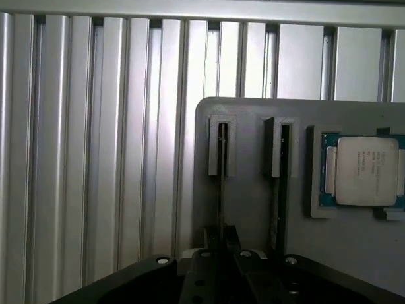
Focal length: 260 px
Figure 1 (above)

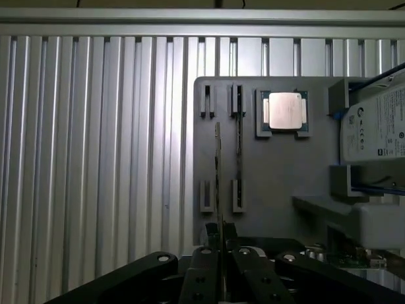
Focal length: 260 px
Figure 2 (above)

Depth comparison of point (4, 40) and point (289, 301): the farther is point (4, 40).
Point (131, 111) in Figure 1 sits 17.9 cm from the camera.
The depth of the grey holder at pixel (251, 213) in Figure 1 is 17.0 cm.
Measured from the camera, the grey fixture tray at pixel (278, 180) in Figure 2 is 30.3 cm away.
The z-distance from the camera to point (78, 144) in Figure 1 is 17.8 cm.
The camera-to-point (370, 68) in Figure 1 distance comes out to 17.8 cm.
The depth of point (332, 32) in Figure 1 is 18.1 cm.
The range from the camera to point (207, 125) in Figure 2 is 31.1 cm.
